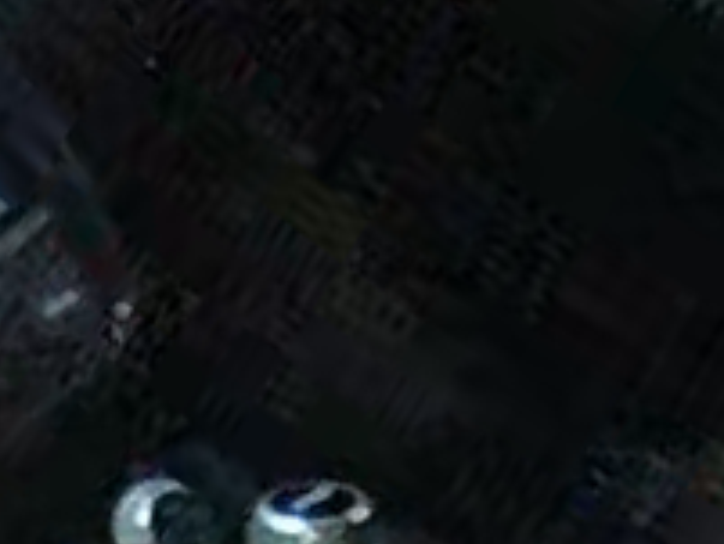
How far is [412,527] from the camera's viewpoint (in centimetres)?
73.8

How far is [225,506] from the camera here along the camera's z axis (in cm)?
74.3

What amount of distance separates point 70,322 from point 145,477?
0.203ft

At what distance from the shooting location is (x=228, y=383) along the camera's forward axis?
73.9 cm

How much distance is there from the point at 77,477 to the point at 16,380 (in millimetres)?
41

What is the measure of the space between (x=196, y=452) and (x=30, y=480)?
2.39 inches

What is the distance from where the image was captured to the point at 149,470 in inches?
29.08

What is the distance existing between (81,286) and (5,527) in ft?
0.29

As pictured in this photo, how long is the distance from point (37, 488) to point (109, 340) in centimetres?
5.9

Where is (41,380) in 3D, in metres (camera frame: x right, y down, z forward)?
(-0.115, 0.039, 0.735)

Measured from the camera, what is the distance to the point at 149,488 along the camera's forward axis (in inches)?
29.02

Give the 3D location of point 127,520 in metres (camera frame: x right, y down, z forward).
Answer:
(-0.083, 0.088, 0.732)

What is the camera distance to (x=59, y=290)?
0.74 m

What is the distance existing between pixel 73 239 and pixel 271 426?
0.320 feet

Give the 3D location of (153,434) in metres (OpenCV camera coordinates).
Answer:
(-0.075, 0.058, 0.742)

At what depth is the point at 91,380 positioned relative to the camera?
0.74 meters

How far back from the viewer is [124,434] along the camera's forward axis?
2.425 ft
